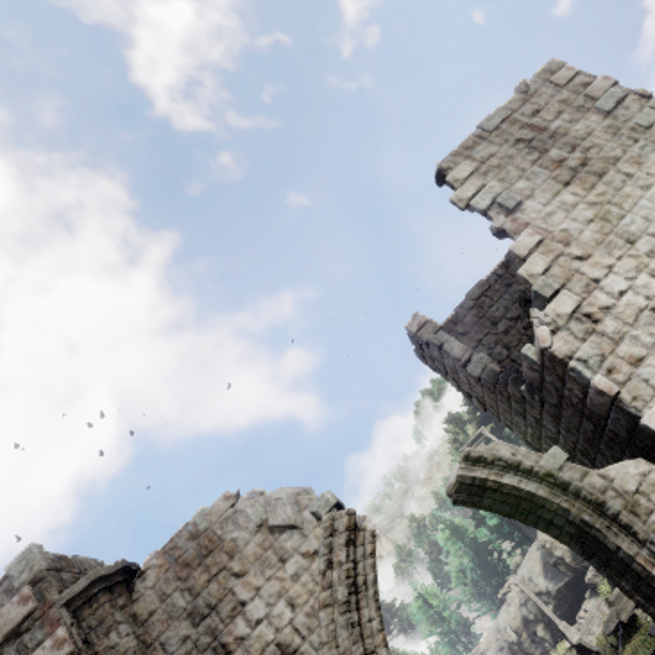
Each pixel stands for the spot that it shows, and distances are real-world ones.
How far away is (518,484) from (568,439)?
3.93m

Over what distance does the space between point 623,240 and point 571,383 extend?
266cm

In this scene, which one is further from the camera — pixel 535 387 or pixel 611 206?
pixel 535 387

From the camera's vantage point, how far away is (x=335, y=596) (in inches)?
320

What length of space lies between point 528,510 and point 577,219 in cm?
500

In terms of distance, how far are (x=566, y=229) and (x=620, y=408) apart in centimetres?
325

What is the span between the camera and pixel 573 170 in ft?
33.2

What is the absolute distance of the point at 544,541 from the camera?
125ft

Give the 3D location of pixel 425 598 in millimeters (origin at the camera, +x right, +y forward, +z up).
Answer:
(12173, 71919, -31087)

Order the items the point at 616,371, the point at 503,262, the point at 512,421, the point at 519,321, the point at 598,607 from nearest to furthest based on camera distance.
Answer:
the point at 616,371 → the point at 512,421 → the point at 519,321 → the point at 503,262 → the point at 598,607

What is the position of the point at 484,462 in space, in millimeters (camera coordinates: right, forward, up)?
(2263, 8220, -1855)

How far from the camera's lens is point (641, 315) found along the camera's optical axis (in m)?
8.49

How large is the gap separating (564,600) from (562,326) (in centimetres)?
3589

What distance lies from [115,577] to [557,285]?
310 inches

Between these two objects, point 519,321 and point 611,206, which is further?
point 519,321

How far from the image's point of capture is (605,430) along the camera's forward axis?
30.6 ft

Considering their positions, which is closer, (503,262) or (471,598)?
(503,262)

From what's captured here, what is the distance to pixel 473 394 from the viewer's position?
47.4 feet

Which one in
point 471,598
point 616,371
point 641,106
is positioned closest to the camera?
point 616,371

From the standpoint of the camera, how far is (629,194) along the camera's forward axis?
31.2ft

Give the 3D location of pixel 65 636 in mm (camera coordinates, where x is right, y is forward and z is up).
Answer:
(-3225, 8713, -3827)

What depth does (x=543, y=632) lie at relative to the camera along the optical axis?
1585 inches

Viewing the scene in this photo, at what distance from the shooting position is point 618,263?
8.99 metres
